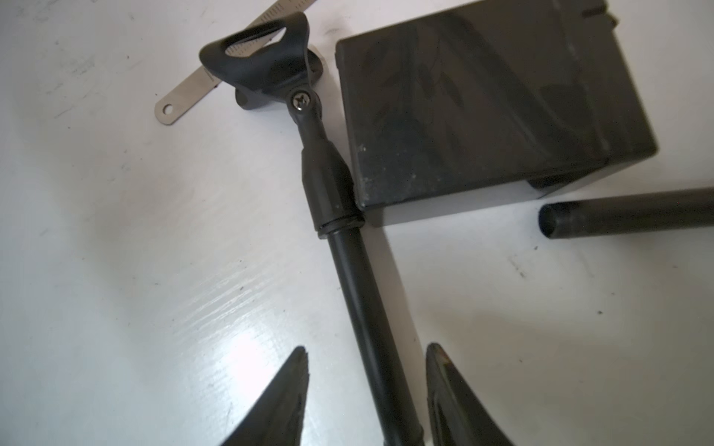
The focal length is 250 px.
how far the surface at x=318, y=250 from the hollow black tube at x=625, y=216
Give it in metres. ~0.144 metres
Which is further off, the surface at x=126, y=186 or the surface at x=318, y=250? the surface at x=126, y=186
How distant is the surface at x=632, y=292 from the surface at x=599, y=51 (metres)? ~0.101 metres
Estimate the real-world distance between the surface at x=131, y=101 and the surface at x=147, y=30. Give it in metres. ~0.052 metres
